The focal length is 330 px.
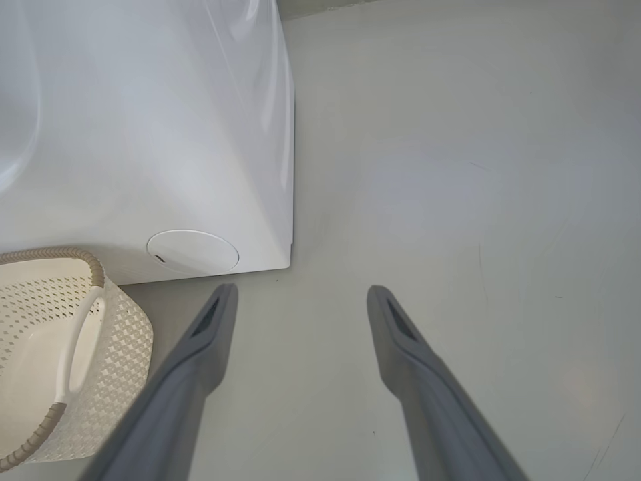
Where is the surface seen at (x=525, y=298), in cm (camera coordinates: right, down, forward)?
(21.3, 6.0, 35.4)

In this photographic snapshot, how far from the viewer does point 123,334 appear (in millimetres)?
328

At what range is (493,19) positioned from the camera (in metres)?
0.67

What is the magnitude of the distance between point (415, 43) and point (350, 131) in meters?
0.29

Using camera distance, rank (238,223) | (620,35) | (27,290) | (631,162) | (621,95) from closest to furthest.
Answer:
(238,223)
(27,290)
(631,162)
(621,95)
(620,35)

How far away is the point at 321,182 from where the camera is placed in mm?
486

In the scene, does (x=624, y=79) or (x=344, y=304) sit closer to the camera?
(x=344, y=304)

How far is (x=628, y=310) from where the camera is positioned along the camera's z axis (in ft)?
1.09

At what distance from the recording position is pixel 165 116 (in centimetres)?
21.5

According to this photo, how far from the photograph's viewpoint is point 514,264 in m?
0.38

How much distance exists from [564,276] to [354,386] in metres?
0.25

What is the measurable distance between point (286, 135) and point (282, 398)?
337 millimetres

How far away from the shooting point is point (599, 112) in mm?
483

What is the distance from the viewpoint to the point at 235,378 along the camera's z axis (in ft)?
1.14

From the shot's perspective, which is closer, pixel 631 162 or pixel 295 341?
pixel 295 341

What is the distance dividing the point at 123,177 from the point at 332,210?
0.883ft

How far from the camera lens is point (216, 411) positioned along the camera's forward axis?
0.33m

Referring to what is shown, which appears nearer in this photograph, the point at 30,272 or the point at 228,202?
the point at 228,202

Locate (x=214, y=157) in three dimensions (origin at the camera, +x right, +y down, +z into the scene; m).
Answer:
(-0.083, -0.065, 0.249)

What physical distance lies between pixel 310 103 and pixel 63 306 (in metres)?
0.51

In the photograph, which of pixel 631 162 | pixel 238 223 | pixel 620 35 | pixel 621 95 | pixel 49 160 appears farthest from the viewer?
pixel 620 35

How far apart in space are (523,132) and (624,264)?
0.22 metres

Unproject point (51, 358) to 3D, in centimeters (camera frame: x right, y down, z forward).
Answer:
(-36.4, 16.1, 40.2)
